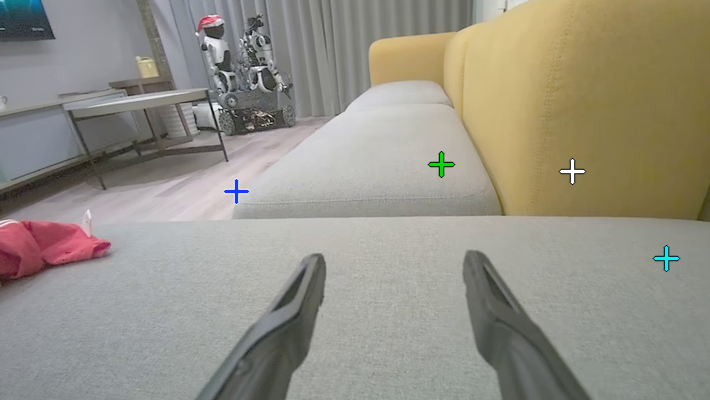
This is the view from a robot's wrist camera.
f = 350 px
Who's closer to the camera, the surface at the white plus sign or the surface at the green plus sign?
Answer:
The surface at the white plus sign
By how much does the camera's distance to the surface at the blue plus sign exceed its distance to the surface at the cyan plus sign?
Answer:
1546 mm
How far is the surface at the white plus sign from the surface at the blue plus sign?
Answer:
1644 mm
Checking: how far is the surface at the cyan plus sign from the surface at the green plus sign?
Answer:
467 mm
